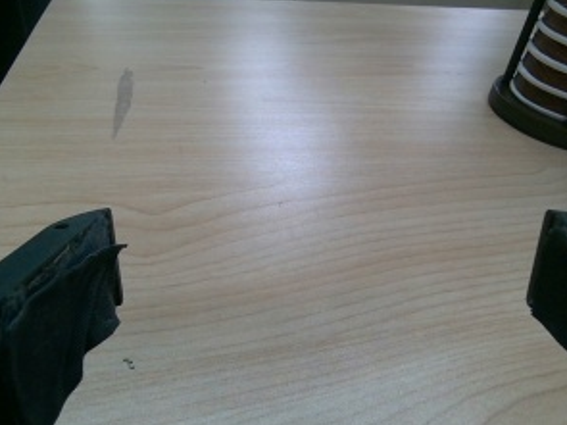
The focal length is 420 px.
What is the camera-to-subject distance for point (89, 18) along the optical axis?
368mm

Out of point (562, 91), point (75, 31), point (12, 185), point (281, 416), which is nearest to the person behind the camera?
point (281, 416)

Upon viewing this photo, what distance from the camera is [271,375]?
0.438 ft

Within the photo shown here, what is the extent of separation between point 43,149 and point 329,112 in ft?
0.553

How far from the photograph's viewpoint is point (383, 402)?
0.427 ft

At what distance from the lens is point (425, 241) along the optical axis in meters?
0.189

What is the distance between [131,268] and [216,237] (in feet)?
0.119

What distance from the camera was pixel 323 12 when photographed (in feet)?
1.472

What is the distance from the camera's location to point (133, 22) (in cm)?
37.0

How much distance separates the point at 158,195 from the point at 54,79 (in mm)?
143

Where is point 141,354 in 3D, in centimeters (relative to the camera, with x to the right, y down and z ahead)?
(-4.6, 4.6, 13.5)

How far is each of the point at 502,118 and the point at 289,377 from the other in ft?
0.815

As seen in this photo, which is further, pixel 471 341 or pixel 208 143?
pixel 208 143

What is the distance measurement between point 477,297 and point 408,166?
0.091m

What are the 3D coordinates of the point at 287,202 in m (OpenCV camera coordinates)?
(0.002, -0.005, 0.200)

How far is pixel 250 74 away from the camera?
0.309 metres

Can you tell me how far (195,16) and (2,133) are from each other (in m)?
0.239

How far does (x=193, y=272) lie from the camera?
163 millimetres

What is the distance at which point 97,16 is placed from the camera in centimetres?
37.2

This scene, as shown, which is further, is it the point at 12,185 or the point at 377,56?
the point at 377,56

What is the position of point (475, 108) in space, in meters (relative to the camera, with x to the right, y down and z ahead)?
(0.138, -0.075, 0.301)

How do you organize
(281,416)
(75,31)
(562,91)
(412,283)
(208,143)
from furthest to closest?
(75,31) > (562,91) > (208,143) > (412,283) > (281,416)

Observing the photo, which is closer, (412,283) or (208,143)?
(412,283)
